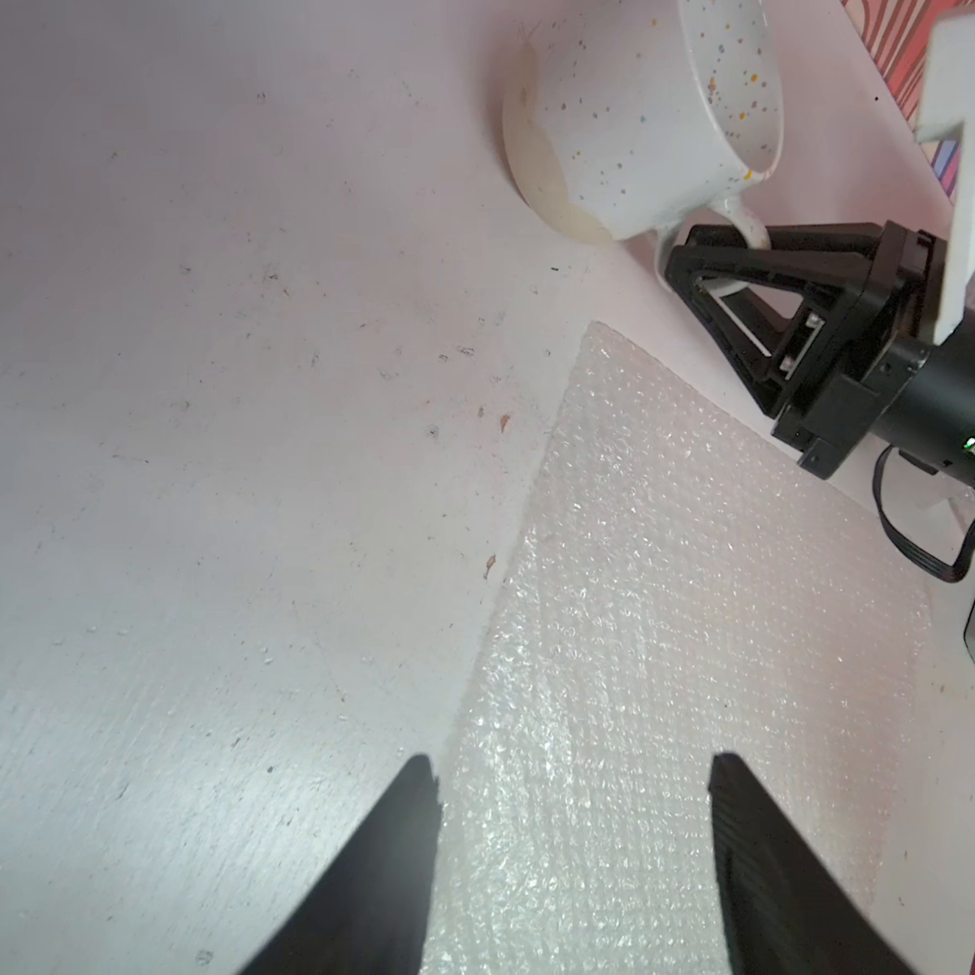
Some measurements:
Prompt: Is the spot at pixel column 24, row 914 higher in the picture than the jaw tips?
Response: no

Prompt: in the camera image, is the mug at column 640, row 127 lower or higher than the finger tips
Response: higher

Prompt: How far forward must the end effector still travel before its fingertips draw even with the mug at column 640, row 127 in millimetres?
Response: about 178 mm

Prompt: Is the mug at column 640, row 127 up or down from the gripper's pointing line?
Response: up

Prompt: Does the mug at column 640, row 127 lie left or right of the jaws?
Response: right

